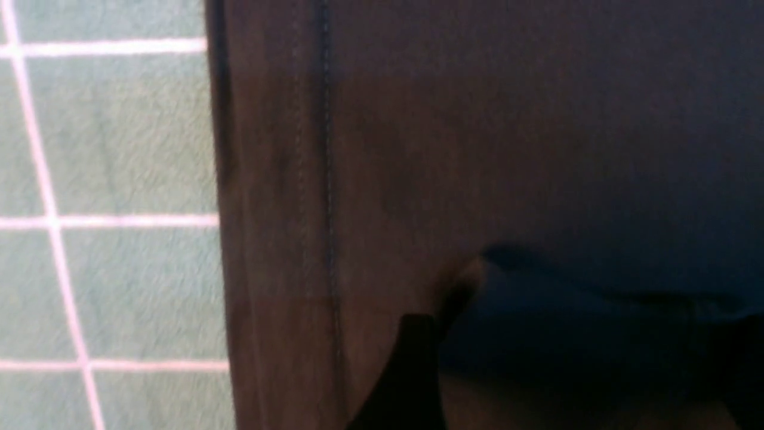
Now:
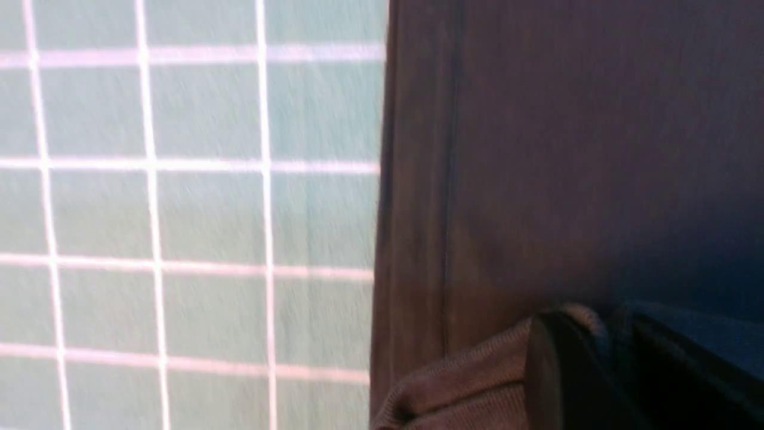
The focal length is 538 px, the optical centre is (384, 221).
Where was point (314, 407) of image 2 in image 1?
[159, 413]
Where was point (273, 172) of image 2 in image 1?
[22, 57]
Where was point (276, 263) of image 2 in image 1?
[57, 210]
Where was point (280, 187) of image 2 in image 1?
[38, 84]
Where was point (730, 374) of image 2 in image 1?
on the gripper
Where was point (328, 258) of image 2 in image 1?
[141, 198]
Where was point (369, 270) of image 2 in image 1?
[210, 214]
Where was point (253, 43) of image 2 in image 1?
out of view
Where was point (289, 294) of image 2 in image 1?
[90, 258]
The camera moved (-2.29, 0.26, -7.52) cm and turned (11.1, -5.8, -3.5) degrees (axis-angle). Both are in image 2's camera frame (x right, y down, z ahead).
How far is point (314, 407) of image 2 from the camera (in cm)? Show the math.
In image 1: (159, 413)
Lens distortion: small
With the camera's turn undone = (159, 413) rotated by (-11.1, 5.8, 3.5) degrees = (189, 516)
Shift in x = 189 - 314 = -125 px
Pixels from centre = 189 - 384 = -195 px
Depth = (focal length × move right - pixels from centre × move ahead) / shift = (538 × (-2.29) - (-195) × (-7.52)) / (-125) = (-1232.02 - 1466.4) / (-125) = -2698.42 / (-125) = 21.6 cm
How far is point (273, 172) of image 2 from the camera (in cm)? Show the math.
In image 1: (22, 57)
Lens distortion: small
With the camera's turn undone = (22, 57) rotated by (-11.1, 5.8, 3.5) degrees = (115, 154)
Shift in x = 115 - 273 = -158 px
Pixels from centre = 115 - 384 = -269 px
Depth = (focal length × move right - pixels from centre × move ahead) / shift = (538 × (-2.29) - (-269) × (-7.52)) / (-158) = (-1232.02 - 2022.88) / (-158) = -3254.9 / (-158) = 20.6 cm
